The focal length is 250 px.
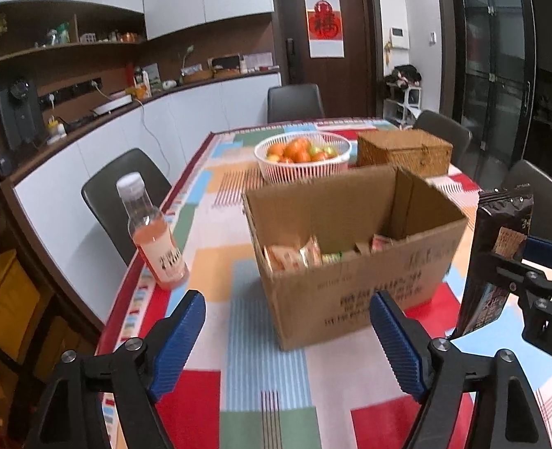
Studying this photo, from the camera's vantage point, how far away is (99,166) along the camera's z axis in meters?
0.94

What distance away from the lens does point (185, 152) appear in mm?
2030

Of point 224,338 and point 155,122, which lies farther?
point 155,122

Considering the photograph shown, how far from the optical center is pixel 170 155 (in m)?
1.75

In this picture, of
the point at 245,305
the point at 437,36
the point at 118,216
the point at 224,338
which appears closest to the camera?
the point at 224,338

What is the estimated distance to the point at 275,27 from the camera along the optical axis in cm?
168.5

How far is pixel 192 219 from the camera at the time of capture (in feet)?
1.82

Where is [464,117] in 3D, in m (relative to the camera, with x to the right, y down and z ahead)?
(1.445, -0.834, 1.421)

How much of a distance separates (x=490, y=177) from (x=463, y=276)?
1.58 metres

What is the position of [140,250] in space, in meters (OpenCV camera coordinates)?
(-0.207, 0.038, 0.344)

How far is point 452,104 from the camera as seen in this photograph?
1468 mm

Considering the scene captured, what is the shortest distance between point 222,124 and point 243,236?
1.70 m

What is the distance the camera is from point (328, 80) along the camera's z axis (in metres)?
2.15

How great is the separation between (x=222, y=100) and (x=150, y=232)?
1.78 m

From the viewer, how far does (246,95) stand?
5.873 feet

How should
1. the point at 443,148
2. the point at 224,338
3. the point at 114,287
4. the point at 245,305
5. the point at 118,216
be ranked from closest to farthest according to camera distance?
the point at 224,338, the point at 245,305, the point at 443,148, the point at 118,216, the point at 114,287

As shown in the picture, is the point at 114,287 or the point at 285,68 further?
the point at 285,68

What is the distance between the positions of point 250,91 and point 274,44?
0.54m

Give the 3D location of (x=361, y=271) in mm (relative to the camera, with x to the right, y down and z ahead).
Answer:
(77, 43, 217)

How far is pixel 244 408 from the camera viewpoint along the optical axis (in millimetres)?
233

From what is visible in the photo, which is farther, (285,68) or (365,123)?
(285,68)

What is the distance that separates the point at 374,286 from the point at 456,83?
2.04 m

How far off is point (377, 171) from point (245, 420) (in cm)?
36.3
